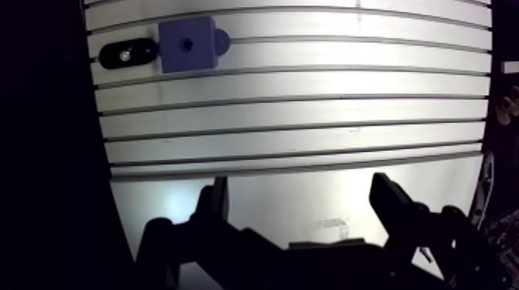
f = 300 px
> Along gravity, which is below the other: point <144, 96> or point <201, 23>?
It's point <144, 96>.
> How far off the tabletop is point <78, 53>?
It's 1.5 cm up.
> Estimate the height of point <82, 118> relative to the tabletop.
It's 2.5 cm up.
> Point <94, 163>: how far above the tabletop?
It's 2.2 cm up.
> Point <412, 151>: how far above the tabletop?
Its height is 0.0 cm.
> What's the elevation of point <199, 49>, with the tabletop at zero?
Its height is 7.1 cm.
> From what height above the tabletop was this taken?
It's 48.4 cm up.
